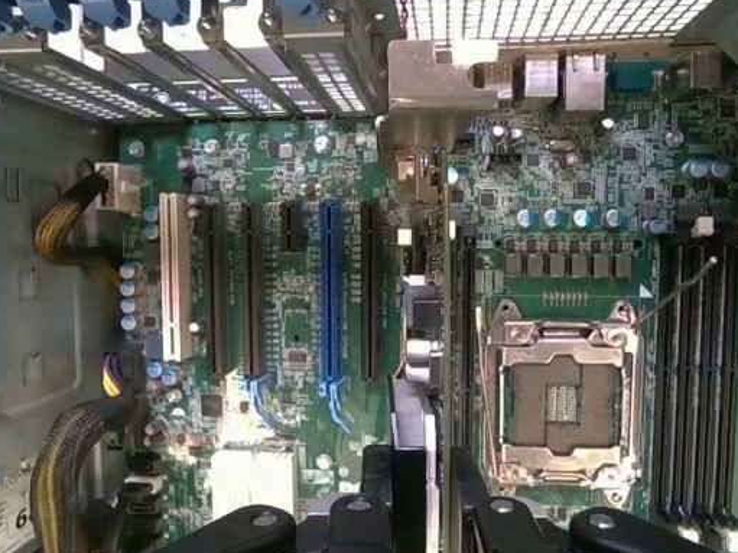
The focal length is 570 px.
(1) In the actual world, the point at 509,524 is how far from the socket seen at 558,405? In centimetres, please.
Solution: 18.7 cm.
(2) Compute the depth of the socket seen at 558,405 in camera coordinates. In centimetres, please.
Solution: 27.9 cm.
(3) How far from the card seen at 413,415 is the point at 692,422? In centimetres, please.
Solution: 18.2 cm.
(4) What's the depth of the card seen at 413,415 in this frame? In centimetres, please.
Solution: 16.6 cm.
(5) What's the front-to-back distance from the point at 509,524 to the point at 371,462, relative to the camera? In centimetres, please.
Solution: 4.0 cm.
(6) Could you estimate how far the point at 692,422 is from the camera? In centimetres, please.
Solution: 27.1 cm.
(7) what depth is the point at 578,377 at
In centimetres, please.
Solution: 27.6 cm.
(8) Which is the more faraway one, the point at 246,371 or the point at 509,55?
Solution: The point at 246,371.
